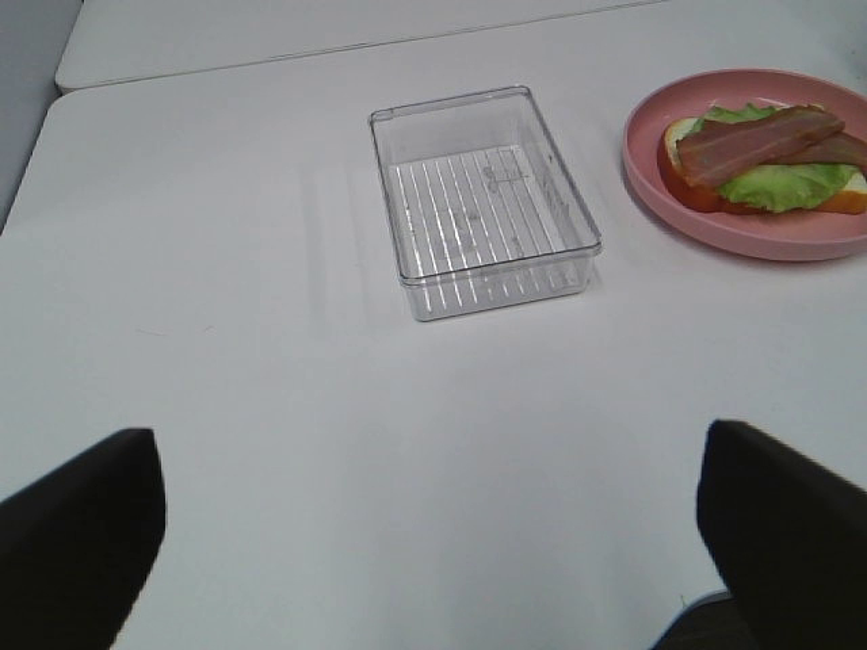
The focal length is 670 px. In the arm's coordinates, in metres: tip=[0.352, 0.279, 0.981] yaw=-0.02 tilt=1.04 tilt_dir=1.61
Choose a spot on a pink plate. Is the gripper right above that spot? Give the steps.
Pink plate: at (805, 236)
Where the gripper would land: below the picture
Error right in the picture ≈ 0.248 m
Error up in the picture ≈ 0.279 m
Picture right, in the arm's axes = (cos(yaw), sin(yaw)) = (cos(-0.02), sin(-0.02)) = (1.000, -0.020)
Picture up, in the arm's axes = (-sin(yaw), cos(yaw)) = (0.020, 1.000)
Move = error right * picture right + error up * picture up = 0.248 * (1.000, -0.020) + 0.279 * (0.020, 1.000) = (0.254, 0.274) m
New position = tip + move = (0.352, 0.279) + (0.254, 0.274) = (0.606, 0.553) m
Length of the move = sqrt(0.254^2 + 0.274^2) = 0.374 m
Lined up (within 0.02 m)? 0.374 >= 0.02, so no
